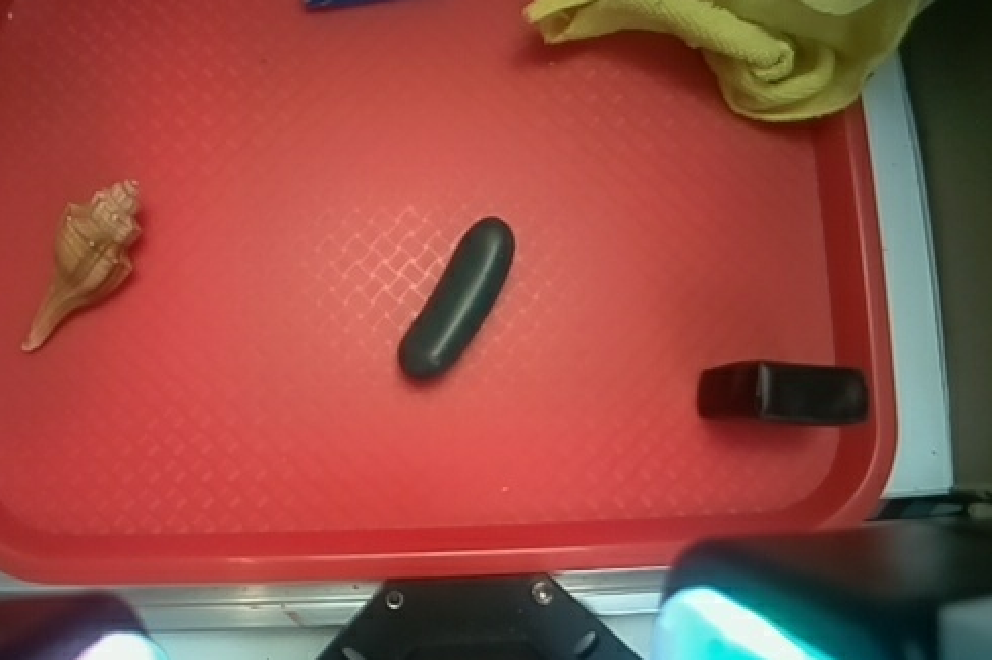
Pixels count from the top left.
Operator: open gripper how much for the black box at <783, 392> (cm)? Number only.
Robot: 2
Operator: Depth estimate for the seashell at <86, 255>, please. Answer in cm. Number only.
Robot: 27
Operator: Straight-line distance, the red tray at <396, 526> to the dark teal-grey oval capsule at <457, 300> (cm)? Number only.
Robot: 10
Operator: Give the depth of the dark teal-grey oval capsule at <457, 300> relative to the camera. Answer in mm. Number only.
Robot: 267
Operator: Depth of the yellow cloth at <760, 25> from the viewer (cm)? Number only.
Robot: 27
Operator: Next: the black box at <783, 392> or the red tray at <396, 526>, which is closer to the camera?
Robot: black box
